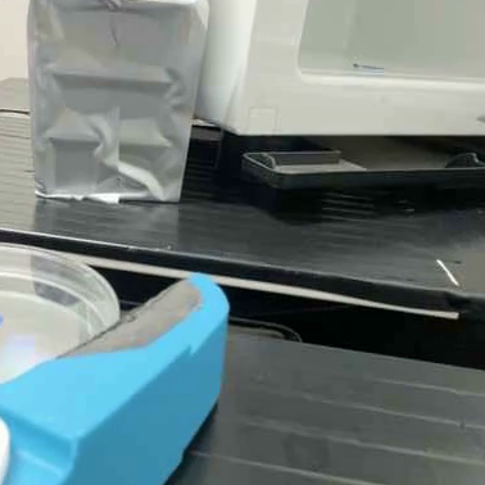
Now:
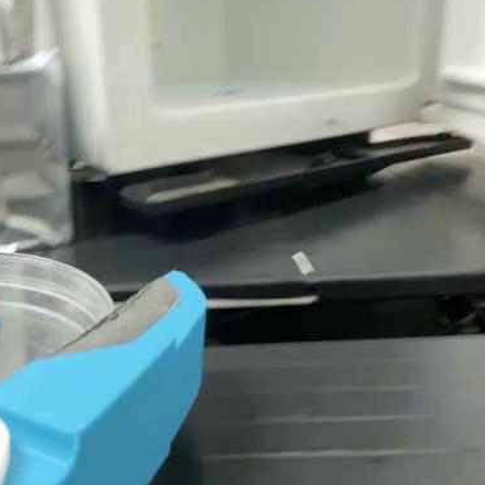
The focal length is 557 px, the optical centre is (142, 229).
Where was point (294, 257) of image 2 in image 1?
[435, 264]
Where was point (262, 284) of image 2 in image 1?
[399, 288]
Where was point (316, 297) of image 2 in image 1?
[460, 314]
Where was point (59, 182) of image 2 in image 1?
[179, 135]
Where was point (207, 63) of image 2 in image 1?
[333, 34]
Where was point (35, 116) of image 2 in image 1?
[170, 57]
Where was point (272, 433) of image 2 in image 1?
[446, 474]
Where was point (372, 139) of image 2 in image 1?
out of view
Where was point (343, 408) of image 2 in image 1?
out of view
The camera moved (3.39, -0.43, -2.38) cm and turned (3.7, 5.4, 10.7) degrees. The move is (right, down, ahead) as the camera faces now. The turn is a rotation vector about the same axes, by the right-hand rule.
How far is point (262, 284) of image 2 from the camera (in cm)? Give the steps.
Match in image 1: (399, 288)
Lens distortion: small
With the camera's turn undone = (399, 288) rotated by (-3.7, -5.4, -10.7) degrees = (349, 279)
Shift in x = 349 - 262 = 87 px
Pixels from centre = 349 - 142 = 207 px
Depth = (focal length · move right - pixels from centre · move ahead) / shift = (557 · 3.39 - 207 · (-2.38)) / 87 = (1888.23 - (-492.66)) / 87 = 2380.89 / 87 = 27.4 cm
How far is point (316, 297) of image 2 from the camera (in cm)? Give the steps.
Match in image 1: (460, 314)
Lens distortion: too large to triangulate
Estimated depth ≈ 28.0 cm
